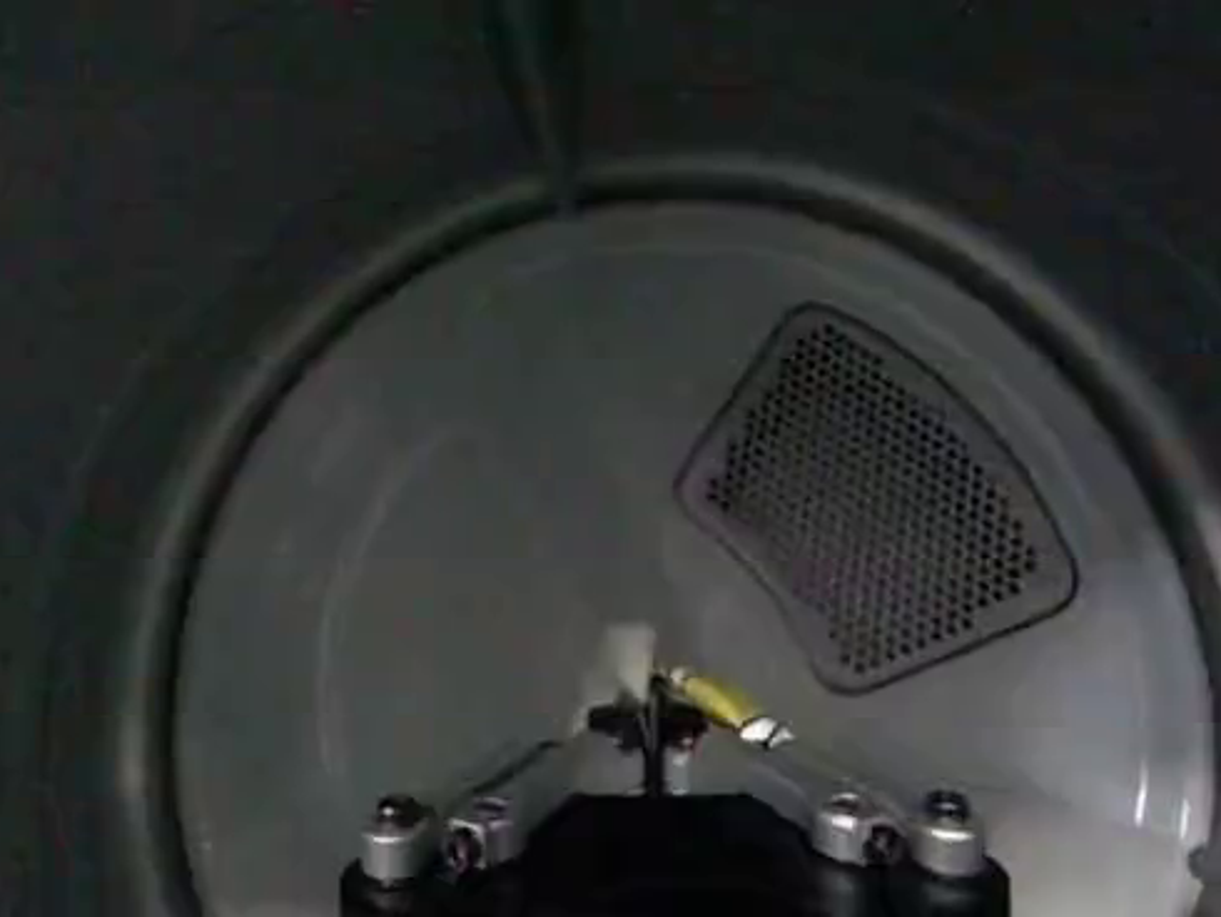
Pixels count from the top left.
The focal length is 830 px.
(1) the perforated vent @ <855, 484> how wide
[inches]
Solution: 8 inches.
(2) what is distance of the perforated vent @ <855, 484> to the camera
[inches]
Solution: 18 inches.
